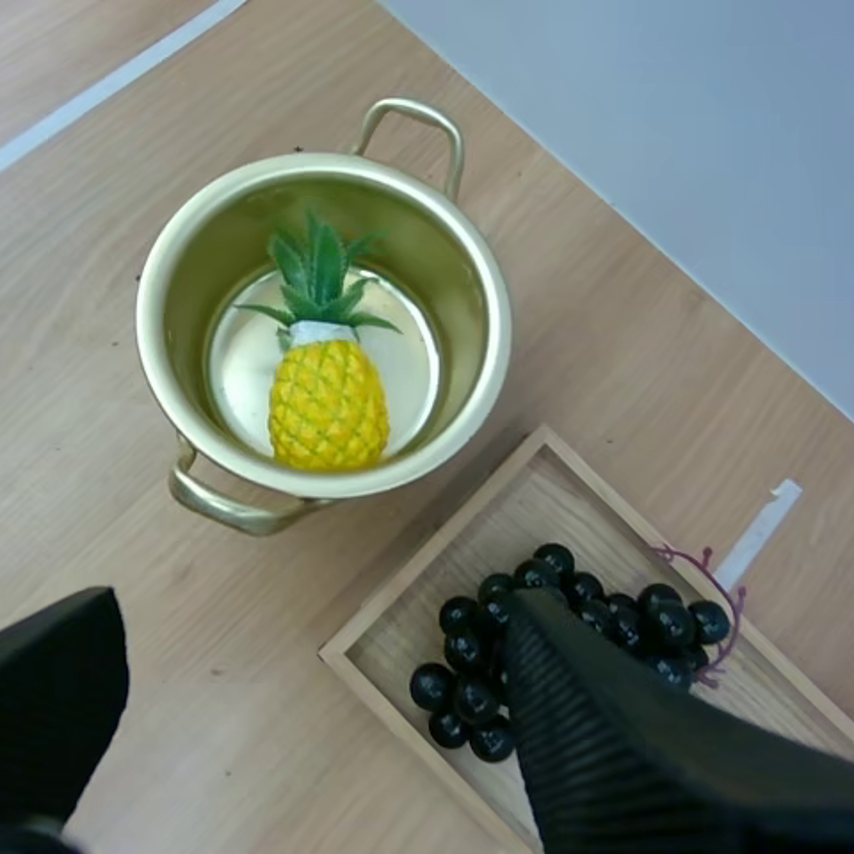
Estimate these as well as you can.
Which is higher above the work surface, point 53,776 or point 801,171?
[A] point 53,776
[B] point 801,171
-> [A] point 53,776
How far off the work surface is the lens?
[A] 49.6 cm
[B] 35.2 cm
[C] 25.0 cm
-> [B] 35.2 cm
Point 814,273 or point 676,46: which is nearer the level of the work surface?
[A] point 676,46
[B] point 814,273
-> [B] point 814,273
